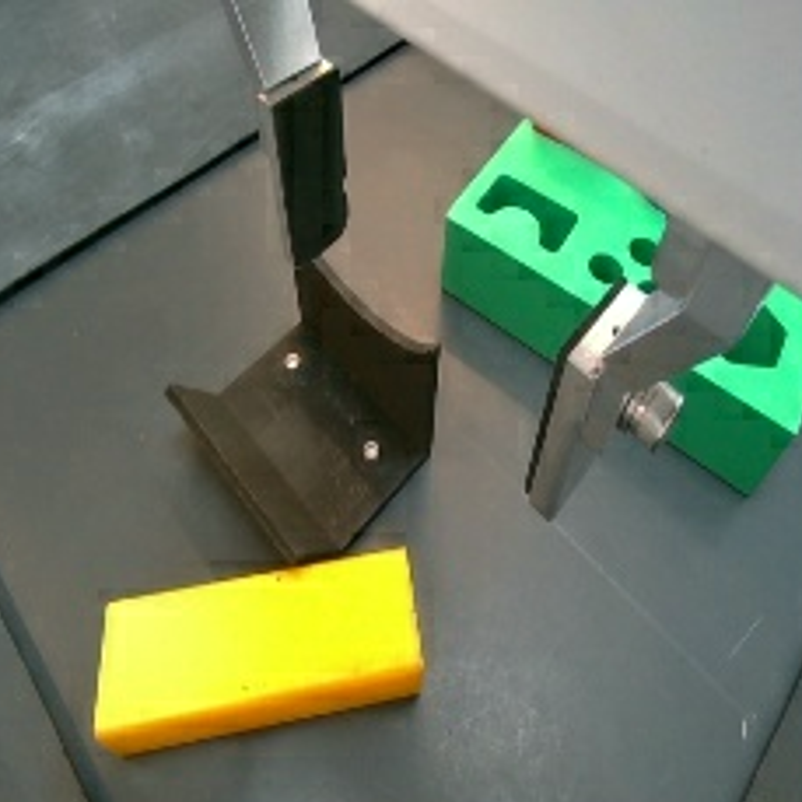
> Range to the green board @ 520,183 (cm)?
roughly 38.8 cm
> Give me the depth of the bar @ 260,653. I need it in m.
roughly 0.257 m
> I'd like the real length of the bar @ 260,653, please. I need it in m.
roughly 0.150 m
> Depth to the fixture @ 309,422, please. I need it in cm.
roughly 34.6 cm
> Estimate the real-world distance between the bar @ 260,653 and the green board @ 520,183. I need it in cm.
roughly 29.3 cm
